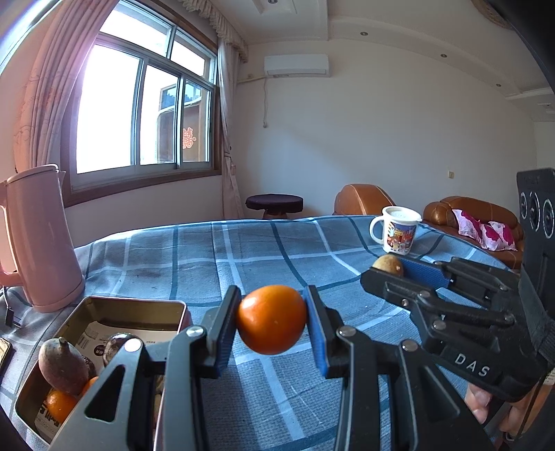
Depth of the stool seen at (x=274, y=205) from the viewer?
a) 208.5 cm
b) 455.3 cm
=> a
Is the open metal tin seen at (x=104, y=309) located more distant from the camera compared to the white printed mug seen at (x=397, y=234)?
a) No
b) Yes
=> a
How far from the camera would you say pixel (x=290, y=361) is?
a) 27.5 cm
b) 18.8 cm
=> b
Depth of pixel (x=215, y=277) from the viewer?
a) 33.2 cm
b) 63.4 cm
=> a
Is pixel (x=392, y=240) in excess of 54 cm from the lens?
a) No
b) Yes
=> a
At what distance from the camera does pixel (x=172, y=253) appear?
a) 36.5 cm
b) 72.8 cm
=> a
